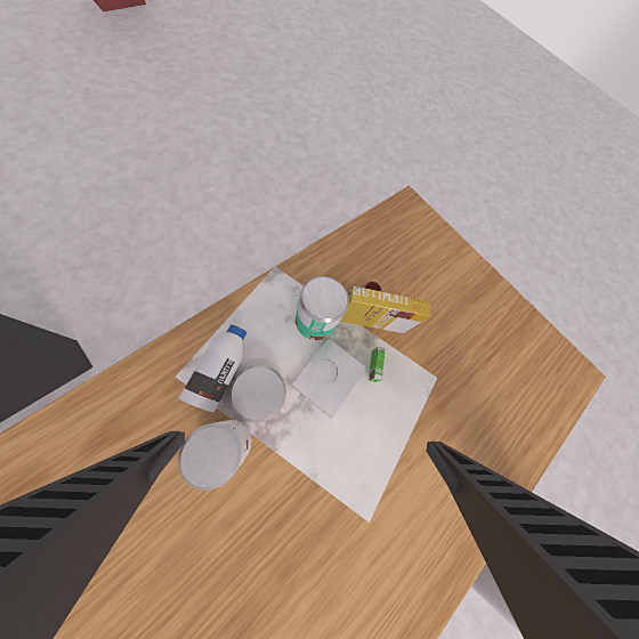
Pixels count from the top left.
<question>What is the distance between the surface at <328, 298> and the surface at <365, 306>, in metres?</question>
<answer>0.068</answer>
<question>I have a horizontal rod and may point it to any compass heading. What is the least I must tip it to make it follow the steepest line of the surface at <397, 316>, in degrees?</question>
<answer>89</answer>
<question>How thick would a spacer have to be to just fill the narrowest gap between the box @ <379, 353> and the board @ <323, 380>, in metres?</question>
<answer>0.008</answer>
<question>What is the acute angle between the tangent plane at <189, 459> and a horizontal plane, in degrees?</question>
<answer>0</answer>
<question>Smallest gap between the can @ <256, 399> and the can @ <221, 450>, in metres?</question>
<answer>0.007</answer>
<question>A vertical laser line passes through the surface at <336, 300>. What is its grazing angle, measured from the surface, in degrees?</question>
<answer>90</answer>
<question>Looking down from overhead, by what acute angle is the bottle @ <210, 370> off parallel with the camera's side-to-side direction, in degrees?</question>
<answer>68</answer>
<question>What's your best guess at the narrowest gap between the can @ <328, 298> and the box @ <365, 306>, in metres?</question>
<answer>0.006</answer>
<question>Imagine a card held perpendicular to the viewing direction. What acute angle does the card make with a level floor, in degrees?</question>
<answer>21</answer>
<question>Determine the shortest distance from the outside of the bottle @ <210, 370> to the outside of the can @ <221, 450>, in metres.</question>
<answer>0.017</answer>
